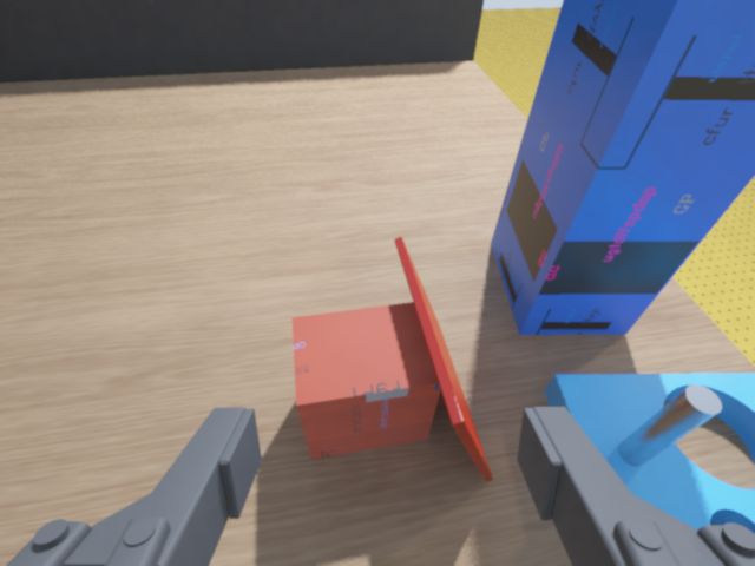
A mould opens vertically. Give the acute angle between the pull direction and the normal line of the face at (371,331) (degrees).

0°

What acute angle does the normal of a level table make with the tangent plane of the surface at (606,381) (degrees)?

89°

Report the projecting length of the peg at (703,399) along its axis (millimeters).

53 millimeters

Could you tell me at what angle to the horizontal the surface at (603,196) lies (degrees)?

90°

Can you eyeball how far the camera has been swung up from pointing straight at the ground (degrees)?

43°

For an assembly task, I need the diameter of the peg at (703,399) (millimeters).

11 millimeters

